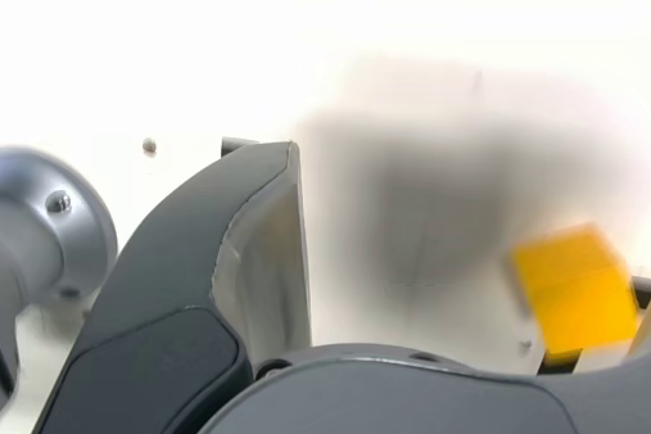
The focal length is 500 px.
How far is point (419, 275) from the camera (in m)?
0.273
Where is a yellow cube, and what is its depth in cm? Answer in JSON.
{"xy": [575, 290], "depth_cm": 21.6}
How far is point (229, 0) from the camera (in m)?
0.233
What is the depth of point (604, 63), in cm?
21.5
